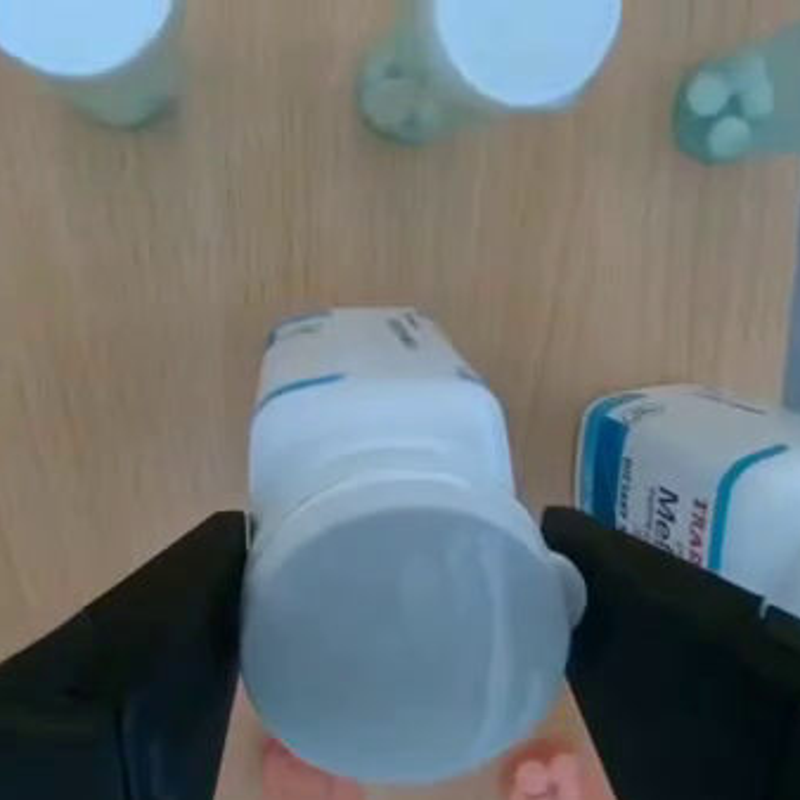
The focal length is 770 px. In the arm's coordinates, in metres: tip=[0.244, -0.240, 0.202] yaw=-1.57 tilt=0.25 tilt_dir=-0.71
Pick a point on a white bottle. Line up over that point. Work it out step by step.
White bottle: at (789, 500)
Spot straight below the gripper: (394, 556)
Offset right in the picture ≈ 0.064 m
Offset up in the picture ≈ 0.005 m
Picture right, in the arm's axes = (cos(yaw), sin(yaw)) = (cos(-1.57), sin(-1.57)) = (0.001, -1.000)
Picture up, in the arm's axes = (-sin(yaw), cos(yaw)) = (1.000, 0.001)
Move = offset right × picture right + offset up × picture up = 0.064 × (0.001, -1.000) + 0.005 × (1.000, 0.001) = (0.005, -0.064) m
Goal = tip + move = (0.244, -0.240) + (0.005, -0.064) = (0.249, -0.304) m
Distance to move = √(0.005² + (-0.064)²) = 0.064 m
Lined up to begin with (within 0.02 m)? 0.064 ≥ 0.02, so no
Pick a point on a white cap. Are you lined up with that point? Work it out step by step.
White cap: at (526, 48)
Spot straight below the gripper: (394, 556)
Offset right in the picture ≈ 0.017 m
Offset up in the picture ≈ 0.069 m
Picture right, in the arm's axes = (cos(yaw), sin(yaw)) = (cos(-1.57), sin(-1.57)) = (0.001, -1.000)
Picture up, in the arm's axes = (-sin(yaw), cos(yaw)) = (1.000, 0.001)
Move = offset right × picture right + offset up × picture up = 0.017 × (0.001, -1.000) + 0.069 × (1.000, 0.001) = (0.069, -0.017) m
Goal = tip + move = (0.244, -0.240) + (0.069, -0.017) = (0.313, -0.257) m
Distance to move = √(0.069² + (-0.017)²) = 0.071 m
Lined up (within 0.02 m)? 0.071 ≥ 0.02, so no
